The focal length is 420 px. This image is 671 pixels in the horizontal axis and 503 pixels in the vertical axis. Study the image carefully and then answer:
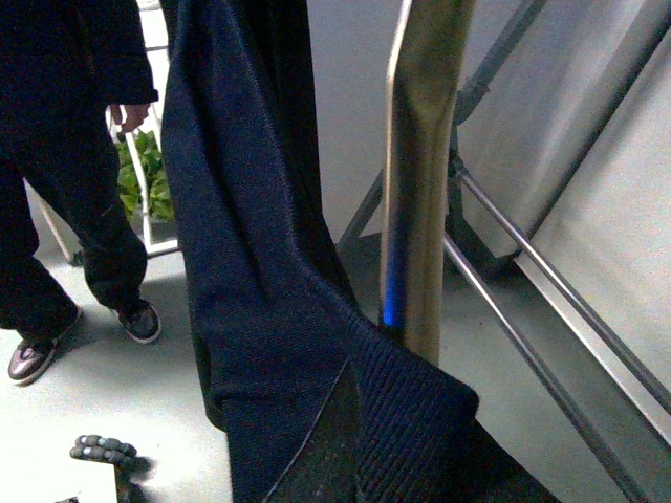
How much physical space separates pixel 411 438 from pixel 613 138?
1164 mm

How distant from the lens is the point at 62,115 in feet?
2.33

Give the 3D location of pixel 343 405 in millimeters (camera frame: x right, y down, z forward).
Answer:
(1, 23, 66)

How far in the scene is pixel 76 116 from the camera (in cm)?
73.0

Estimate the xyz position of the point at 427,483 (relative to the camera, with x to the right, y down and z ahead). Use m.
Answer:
(0.013, 0.033, 0.060)

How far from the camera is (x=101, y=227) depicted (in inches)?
37.20

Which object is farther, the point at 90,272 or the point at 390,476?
the point at 90,272

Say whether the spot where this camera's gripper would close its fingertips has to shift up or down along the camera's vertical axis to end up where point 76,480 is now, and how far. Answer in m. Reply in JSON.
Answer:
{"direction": "down", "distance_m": 0.459}

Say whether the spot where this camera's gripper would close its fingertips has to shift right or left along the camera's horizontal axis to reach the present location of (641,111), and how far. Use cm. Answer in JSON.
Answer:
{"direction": "right", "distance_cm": 66.8}

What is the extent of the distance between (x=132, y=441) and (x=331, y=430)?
1.14 m

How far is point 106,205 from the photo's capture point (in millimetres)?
920

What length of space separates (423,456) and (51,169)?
92.8cm

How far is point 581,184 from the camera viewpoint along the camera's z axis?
1.08 m

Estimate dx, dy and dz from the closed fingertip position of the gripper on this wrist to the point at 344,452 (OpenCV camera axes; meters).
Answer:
(-0.007, 0.006, -0.040)

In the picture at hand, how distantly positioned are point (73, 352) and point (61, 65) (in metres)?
0.80

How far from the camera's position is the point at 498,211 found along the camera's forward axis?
98.4 cm

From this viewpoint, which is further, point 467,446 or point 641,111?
point 641,111

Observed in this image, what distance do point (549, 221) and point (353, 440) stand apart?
4.301ft

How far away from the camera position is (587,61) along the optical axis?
2.972 ft

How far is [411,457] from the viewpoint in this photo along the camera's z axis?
2.40 inches

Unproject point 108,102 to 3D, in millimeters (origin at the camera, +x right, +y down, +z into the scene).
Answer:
(-408, -278, 744)

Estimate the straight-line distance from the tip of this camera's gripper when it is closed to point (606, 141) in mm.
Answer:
1147

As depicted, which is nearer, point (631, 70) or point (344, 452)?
point (344, 452)

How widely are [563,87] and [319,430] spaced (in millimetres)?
1136

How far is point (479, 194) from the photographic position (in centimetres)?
102.8
